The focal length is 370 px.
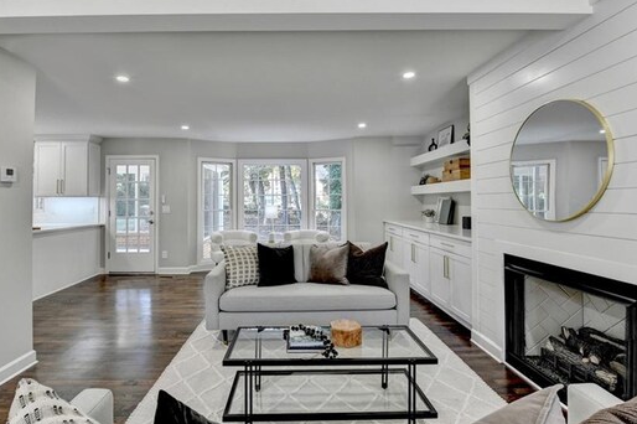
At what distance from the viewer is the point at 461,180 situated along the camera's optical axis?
446 centimetres

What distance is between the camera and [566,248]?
2.35 meters

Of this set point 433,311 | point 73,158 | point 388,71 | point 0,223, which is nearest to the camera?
point 0,223

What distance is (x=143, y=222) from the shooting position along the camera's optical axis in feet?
20.6

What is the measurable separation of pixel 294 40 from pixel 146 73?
1422 mm

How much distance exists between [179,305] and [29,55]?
3.02m

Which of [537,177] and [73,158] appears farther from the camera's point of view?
[73,158]

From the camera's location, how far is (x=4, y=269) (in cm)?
254

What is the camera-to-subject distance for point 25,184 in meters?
2.75

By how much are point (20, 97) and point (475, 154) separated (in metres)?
3.77

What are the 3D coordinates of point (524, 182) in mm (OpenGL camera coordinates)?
(1405, 205, -2637)

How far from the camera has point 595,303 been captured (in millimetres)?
2361

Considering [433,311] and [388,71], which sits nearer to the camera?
[388,71]

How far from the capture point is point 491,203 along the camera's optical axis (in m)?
3.09

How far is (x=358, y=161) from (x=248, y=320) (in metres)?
3.97

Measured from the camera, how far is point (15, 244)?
2648mm

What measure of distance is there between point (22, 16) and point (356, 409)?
2.96 metres

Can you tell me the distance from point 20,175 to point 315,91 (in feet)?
8.86

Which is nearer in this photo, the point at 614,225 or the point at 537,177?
the point at 614,225

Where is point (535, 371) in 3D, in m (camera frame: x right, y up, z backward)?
(1.46, -1.07, -2.66)

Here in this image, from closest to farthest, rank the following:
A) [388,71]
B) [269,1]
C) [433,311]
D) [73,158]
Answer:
1. [269,1]
2. [388,71]
3. [433,311]
4. [73,158]

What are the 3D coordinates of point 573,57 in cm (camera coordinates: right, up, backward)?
(150, 92, -226)

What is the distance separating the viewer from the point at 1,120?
97.9 inches
